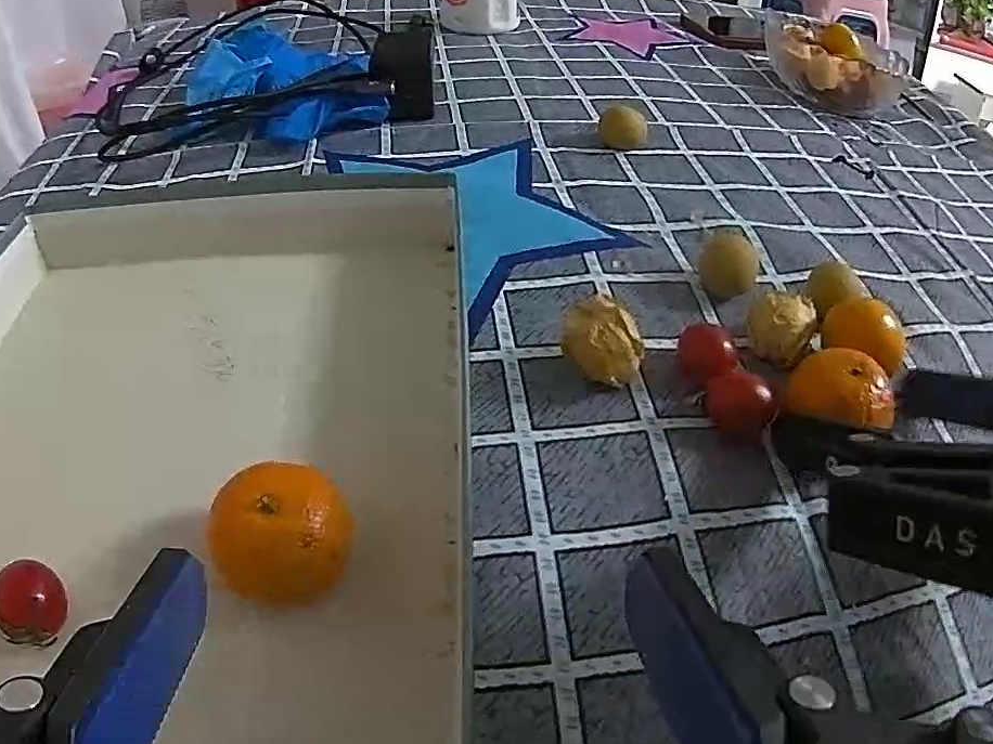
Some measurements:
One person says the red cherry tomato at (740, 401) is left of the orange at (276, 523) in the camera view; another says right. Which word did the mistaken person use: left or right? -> left
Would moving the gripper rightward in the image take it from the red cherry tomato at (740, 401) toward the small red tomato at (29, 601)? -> no
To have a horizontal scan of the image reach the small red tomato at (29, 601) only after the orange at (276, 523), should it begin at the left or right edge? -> right
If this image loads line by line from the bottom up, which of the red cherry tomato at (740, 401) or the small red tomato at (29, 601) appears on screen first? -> the small red tomato
